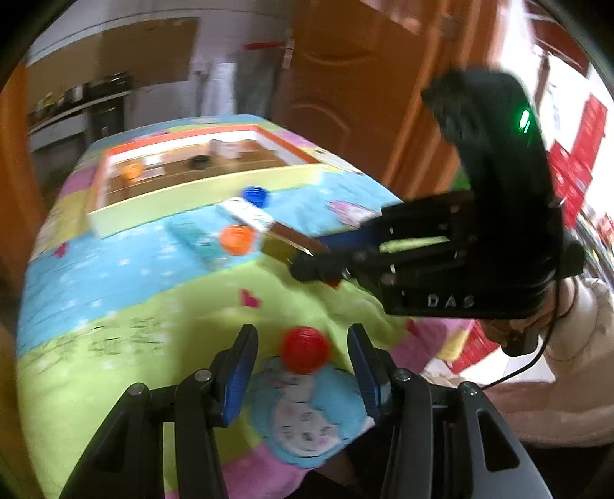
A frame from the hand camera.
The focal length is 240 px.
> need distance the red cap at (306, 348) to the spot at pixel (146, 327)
111 mm
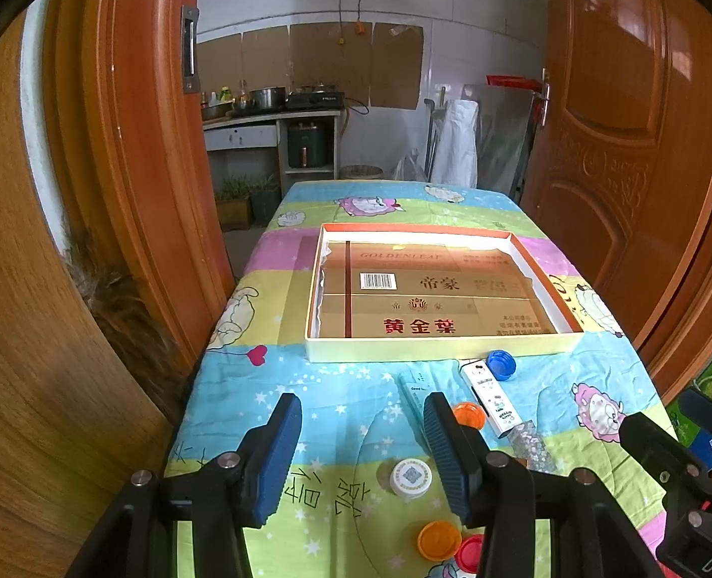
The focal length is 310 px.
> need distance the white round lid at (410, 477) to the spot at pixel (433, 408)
124 mm
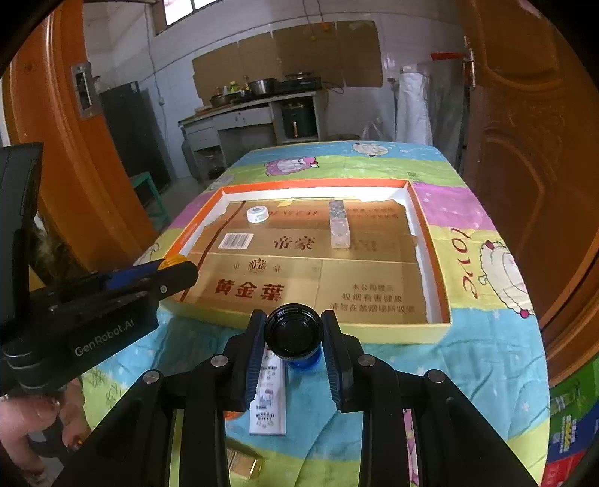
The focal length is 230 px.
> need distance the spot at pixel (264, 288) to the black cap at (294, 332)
121 mm
